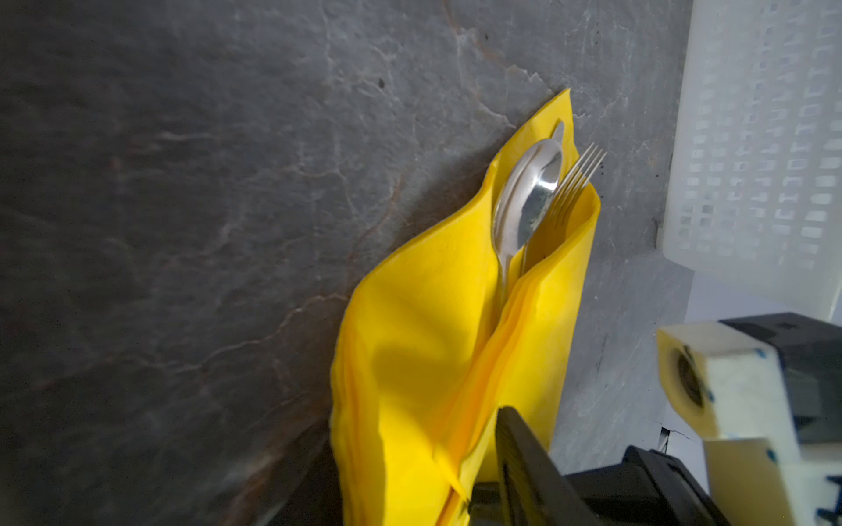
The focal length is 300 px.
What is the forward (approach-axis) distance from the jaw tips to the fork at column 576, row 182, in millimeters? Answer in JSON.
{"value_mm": 89}
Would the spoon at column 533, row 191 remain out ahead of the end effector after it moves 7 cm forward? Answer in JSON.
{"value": false}
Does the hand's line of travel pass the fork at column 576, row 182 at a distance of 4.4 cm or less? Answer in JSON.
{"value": false}
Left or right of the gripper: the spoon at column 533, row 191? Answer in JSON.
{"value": "right"}
